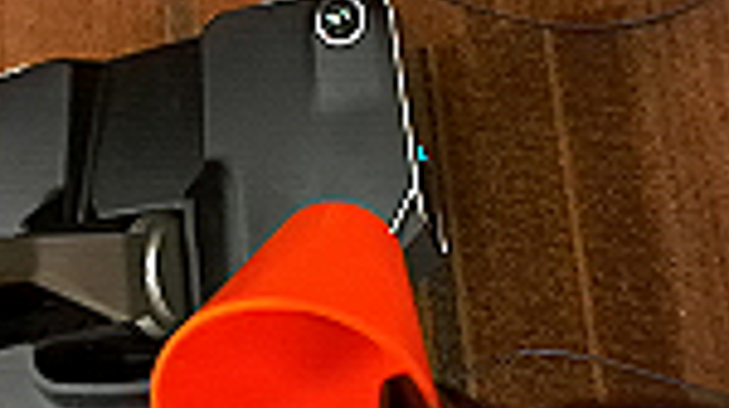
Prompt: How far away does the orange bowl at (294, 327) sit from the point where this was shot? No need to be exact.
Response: 17 cm

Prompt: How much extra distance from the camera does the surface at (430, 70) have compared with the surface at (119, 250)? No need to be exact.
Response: 38 cm

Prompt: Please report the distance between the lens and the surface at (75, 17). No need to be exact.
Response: 88 cm

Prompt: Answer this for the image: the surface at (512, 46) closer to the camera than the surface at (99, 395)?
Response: no

